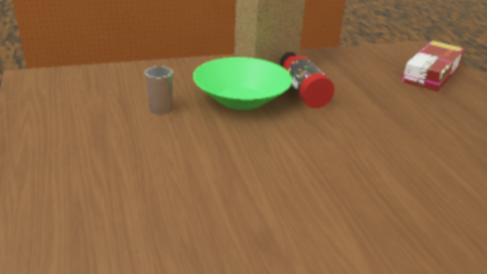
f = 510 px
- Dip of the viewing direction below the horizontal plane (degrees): 31
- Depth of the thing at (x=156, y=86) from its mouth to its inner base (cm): 5
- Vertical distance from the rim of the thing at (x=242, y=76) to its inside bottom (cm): 3
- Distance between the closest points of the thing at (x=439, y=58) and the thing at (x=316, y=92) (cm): 14
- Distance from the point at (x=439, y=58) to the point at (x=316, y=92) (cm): 23
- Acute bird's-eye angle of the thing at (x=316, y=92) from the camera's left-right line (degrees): 73
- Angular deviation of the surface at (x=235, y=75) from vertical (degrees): 48
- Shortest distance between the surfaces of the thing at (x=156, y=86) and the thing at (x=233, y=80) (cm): 3
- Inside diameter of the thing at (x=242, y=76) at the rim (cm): 13
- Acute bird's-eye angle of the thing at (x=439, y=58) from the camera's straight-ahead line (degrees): 33
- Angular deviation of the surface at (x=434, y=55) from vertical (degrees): 90
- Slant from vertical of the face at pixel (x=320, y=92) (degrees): 0
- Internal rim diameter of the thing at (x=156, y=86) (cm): 3
